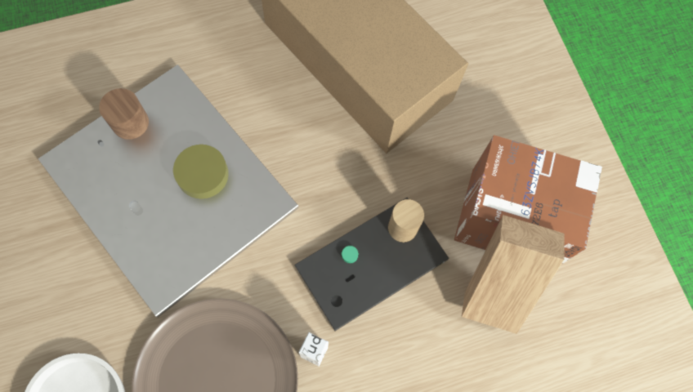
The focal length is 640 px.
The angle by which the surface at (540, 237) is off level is 27 deg.
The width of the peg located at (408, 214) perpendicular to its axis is 29mm.
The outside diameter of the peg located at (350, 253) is 16mm.
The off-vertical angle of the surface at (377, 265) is 90 deg.
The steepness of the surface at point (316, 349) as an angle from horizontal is 0 deg.
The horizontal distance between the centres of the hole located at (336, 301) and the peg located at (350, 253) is 47mm.
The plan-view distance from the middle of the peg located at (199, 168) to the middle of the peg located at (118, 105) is 97mm.
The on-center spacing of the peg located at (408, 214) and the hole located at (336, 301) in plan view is 98mm.
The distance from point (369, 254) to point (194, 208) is 180mm.
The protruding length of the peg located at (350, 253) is 6mm.
